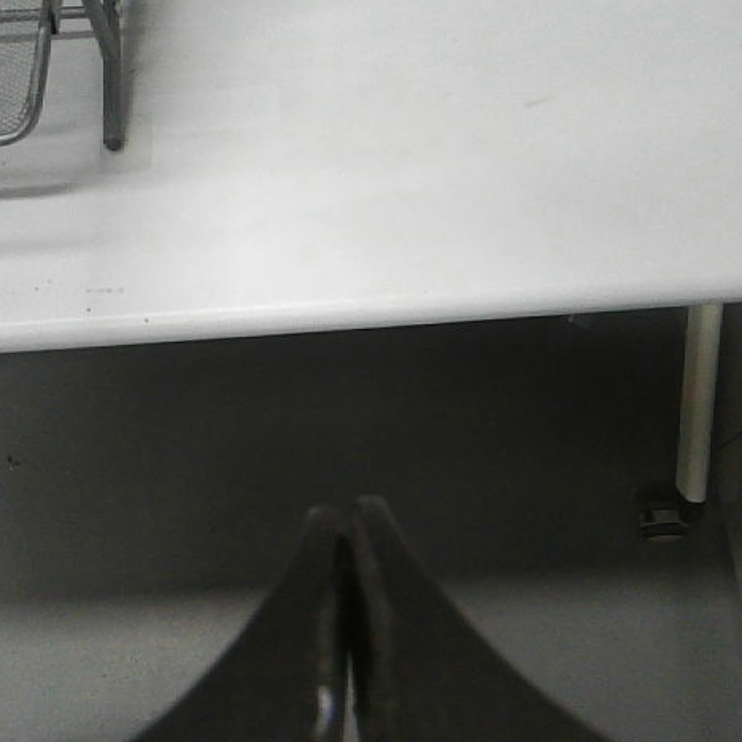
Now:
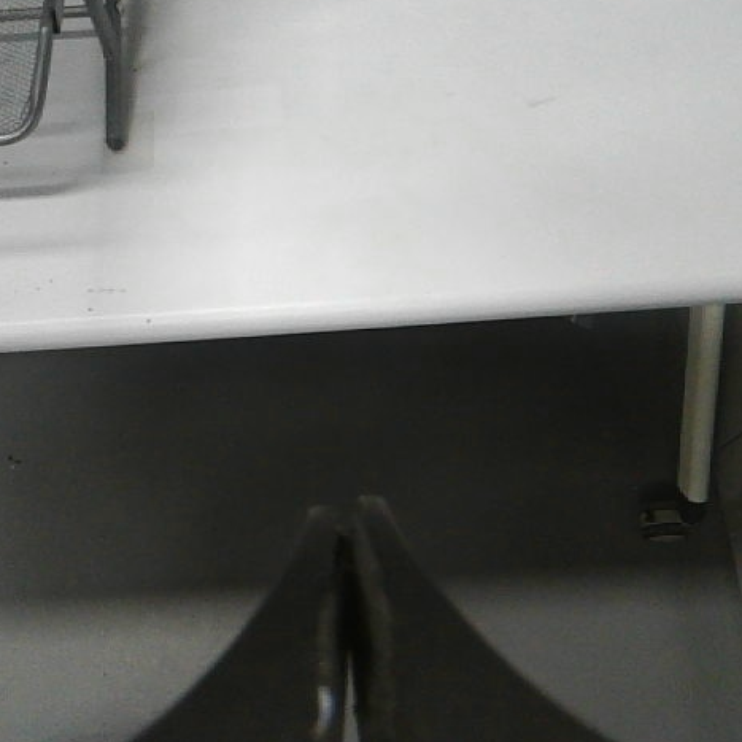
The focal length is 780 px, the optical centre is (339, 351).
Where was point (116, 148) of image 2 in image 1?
[114, 148]
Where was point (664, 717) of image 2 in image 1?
[664, 717]
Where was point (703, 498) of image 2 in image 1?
[701, 498]
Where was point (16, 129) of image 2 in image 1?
[14, 129]
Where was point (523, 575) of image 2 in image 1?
[523, 576]
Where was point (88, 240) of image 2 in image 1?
[86, 240]
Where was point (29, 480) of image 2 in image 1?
[28, 481]
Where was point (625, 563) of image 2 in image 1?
[624, 563]
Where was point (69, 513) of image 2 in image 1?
[68, 515]
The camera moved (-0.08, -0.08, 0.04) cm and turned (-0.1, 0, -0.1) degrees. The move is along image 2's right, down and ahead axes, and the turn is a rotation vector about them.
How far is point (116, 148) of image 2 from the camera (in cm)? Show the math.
Same point in image 1: (114, 148)
Lens distortion: small
Without the rotation = (114, 148) rotated by (0.1, 0, 0.1) degrees = (114, 146)
Shift in x = 114 - 116 = -2 px, too small to triangulate
Depth by eye ≈ 45.4 cm
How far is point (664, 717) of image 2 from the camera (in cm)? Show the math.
Same point in image 1: (664, 717)
Lens distortion: small
Without the rotation = (664, 717) rotated by (0.1, 0, 0.1) degrees = (663, 716)
Shift in x = 663 - 664 = -1 px, too small to triangulate
Depth by eye ≈ 98.7 cm
